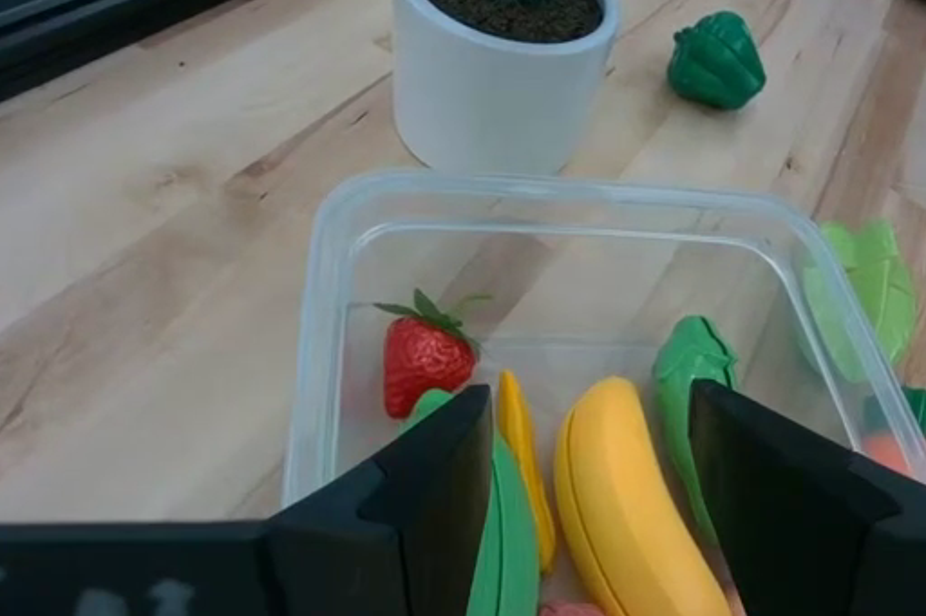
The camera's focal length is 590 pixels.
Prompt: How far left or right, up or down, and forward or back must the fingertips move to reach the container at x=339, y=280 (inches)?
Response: 2.5 inches left / 0.3 inches up / 2.1 inches forward

